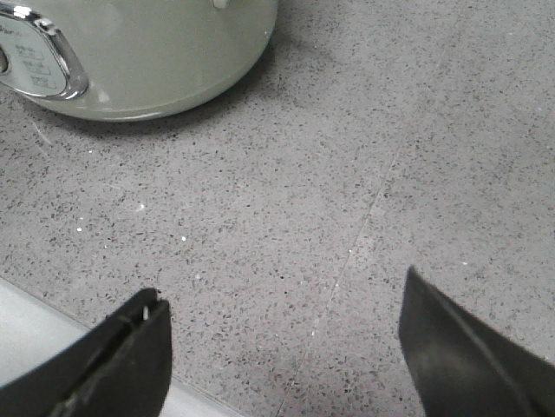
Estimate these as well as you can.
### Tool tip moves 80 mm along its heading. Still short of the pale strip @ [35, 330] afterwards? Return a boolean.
true

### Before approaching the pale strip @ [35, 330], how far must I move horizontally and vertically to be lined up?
left by 152 mm and down by 99 mm

